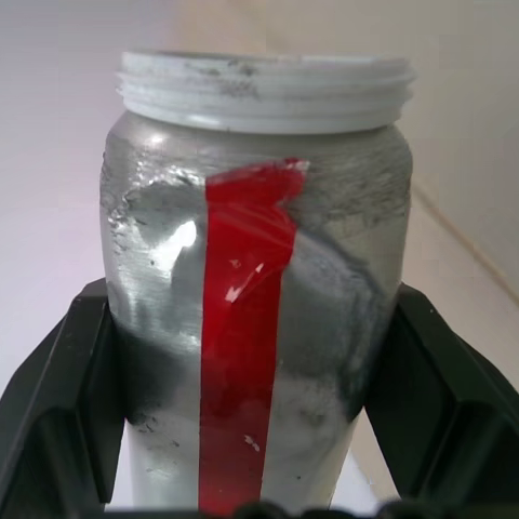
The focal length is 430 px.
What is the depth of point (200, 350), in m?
0.06
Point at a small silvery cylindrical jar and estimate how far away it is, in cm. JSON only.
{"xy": [256, 314], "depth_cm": 6.0}
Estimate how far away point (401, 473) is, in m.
0.07
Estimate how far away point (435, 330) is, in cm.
6.9
